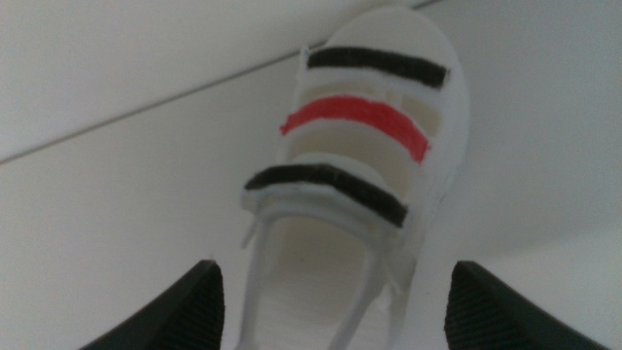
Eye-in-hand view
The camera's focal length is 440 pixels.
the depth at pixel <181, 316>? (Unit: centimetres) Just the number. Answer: 8.8
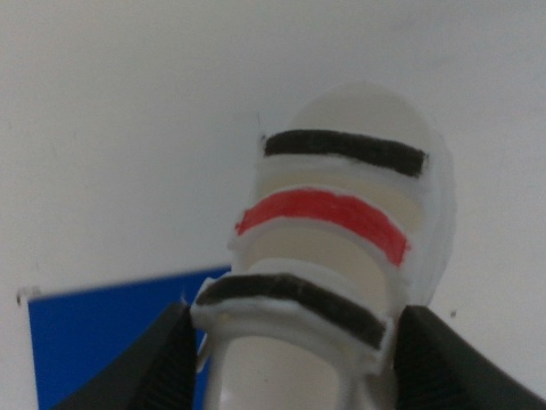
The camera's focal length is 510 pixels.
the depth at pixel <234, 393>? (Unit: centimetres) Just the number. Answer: 9.7
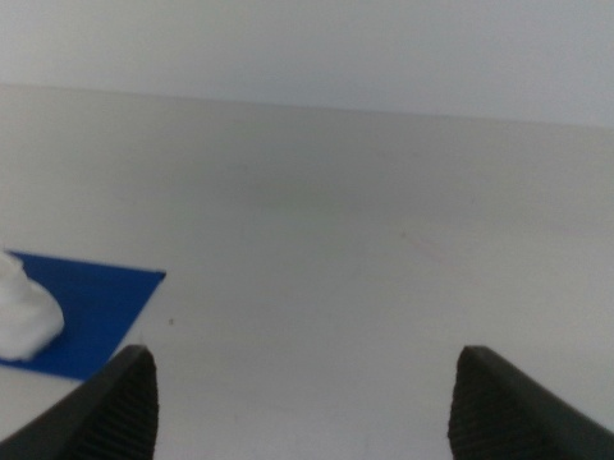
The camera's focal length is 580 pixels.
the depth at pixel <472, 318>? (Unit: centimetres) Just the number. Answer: 36.0
